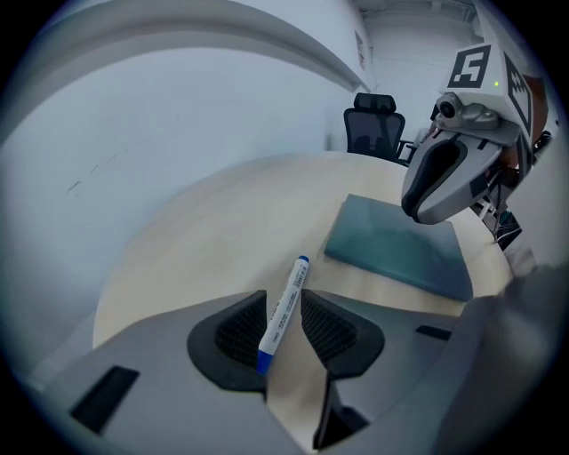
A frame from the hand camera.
In three-dimensional space, how far apart are the desk at pixel [196, 223] and the notebook at pixel [400, 250], in centimetres? Just the number. 37.7
Identify whichever of pixel [253, 195] and the pen at pixel [293, 280] lies farther from the camera. pixel [253, 195]
what is the distance from camera to the desk at pixel [196, 223] minus the distance to the notebook at pixel [400, 250]
I need it in centimetres. Just the number. 12.4
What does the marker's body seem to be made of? The marker's body seems to be made of plastic.
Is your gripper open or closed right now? Your gripper is open, with a gap between its two jaws.
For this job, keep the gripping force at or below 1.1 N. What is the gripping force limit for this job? The gripping force limit is 1.1 N.
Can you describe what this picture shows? A white marker with blue ends lies on a light-coloured round-edged table between your gripper's jaws, with a flat teal object beside it, another gripper at the right and a black office chair in the background.
